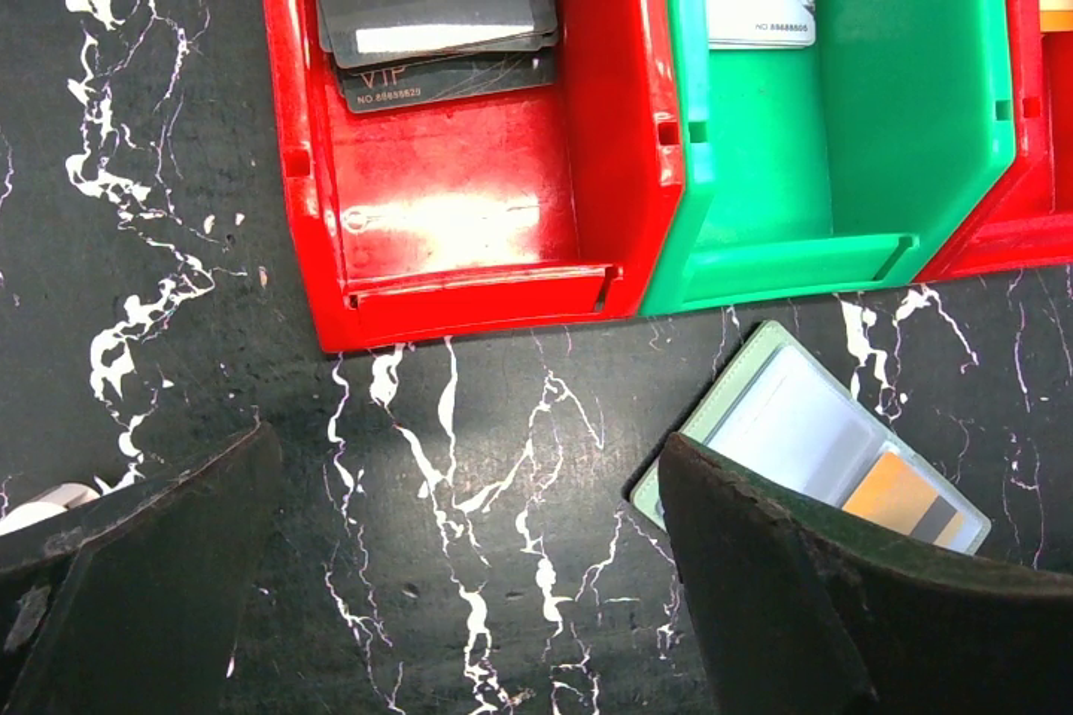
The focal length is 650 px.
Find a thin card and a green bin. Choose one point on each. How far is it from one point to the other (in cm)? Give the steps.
Thin card: pixel (452, 78), depth ≈ 25.5 cm
Green bin: pixel (847, 133), depth ≈ 27.5 cm
Offset in the image plane ≈ 17.0 cm
Depth offset = 27.5 - 25.5 = 2.0 cm
Straight-line distance = sqrt(offset in the image plane^2 + depth offset^2) = sqrt(17.0^2 + 2.0^2) = 17.1 cm
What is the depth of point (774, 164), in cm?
28.5
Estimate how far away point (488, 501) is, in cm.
27.5
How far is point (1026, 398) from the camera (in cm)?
31.5
